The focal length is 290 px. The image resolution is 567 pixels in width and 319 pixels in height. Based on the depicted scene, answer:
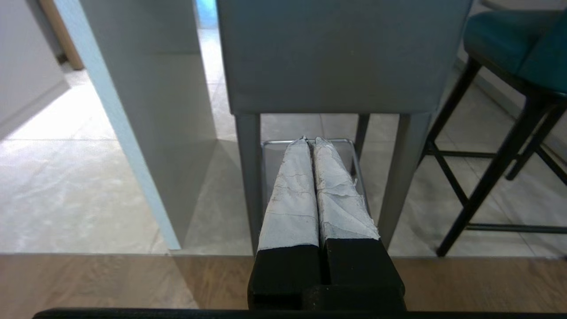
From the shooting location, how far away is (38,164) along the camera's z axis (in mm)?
1233

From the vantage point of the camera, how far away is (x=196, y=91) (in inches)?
40.46

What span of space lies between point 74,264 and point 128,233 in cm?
16.7

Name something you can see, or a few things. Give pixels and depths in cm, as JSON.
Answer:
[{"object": "grey stool", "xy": [341, 58], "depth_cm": 46.4}]

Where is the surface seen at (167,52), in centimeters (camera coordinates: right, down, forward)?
(-31.4, -30.1, 78.4)

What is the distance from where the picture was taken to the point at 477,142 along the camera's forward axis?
4.457 feet

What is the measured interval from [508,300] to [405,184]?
517mm

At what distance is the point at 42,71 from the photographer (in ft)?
5.208

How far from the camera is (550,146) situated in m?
1.280

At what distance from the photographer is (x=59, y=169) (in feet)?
3.964

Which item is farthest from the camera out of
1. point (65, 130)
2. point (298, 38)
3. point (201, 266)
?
point (65, 130)

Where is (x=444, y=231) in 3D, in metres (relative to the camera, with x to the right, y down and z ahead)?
(0.557, 0.235, 0.977)

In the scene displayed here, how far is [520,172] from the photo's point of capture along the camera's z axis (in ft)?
3.942

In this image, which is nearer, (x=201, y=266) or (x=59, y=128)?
(x=201, y=266)

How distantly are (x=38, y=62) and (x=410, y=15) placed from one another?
193.5 cm

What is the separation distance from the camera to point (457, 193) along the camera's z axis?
857 millimetres

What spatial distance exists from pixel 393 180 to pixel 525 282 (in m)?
0.588

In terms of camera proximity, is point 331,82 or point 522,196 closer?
point 331,82
